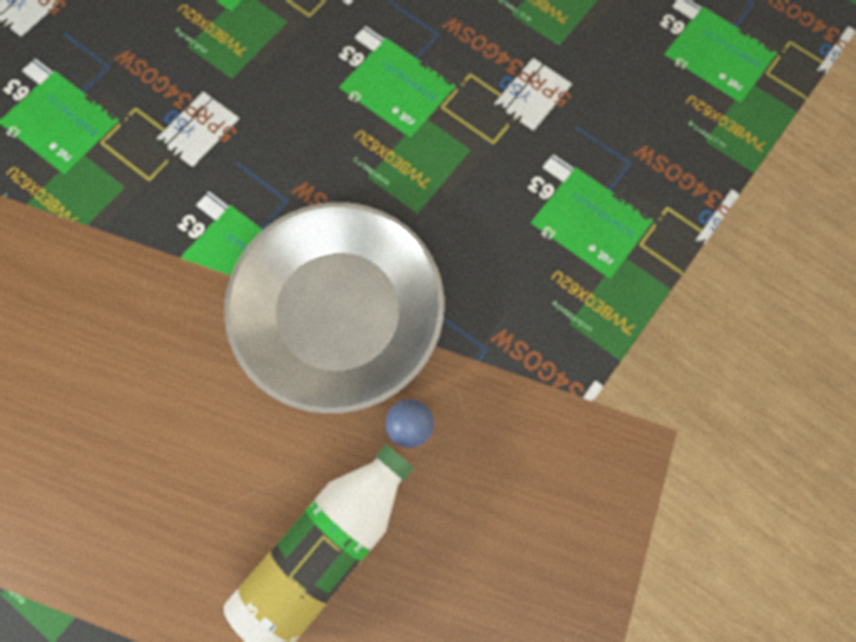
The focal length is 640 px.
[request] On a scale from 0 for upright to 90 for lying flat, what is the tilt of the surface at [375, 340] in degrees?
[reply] 90°
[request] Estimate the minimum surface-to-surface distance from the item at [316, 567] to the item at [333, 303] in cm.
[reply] 3.4 cm
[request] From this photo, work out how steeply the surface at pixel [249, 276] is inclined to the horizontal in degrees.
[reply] 34°
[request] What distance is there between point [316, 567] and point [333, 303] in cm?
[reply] 22.1 cm
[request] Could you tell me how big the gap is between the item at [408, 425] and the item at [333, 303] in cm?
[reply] 0.7 cm
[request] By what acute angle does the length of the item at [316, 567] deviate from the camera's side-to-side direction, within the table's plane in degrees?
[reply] 50°
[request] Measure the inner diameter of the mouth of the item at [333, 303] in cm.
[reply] 17.8 cm
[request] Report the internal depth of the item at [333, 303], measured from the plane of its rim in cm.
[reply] 2.1 cm
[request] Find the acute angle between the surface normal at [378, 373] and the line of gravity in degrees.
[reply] 30°
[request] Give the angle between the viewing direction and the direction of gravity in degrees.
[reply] 15°
